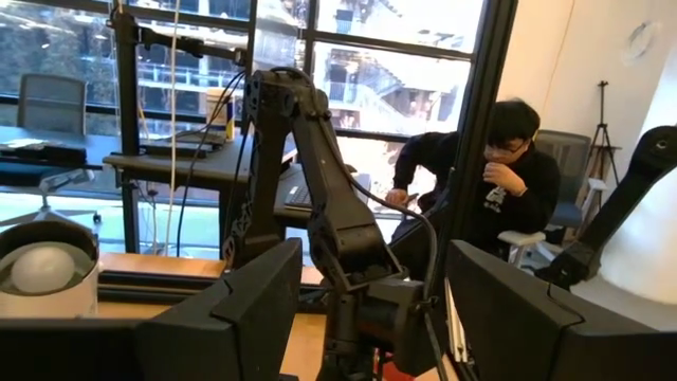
Given the surface at (456, 44) and the surface at (546, 44), the farther one from the lens is the surface at (456, 44).
The surface at (285, 178) has a depth from the camera of 4 ft.
Between the surface at (254, 359) and the surface at (440, 32), the one lying at greater depth is the surface at (440, 32).
Ranking the surface at (119, 246) and the surface at (284, 345) by depth, the farther comes out as the surface at (119, 246).
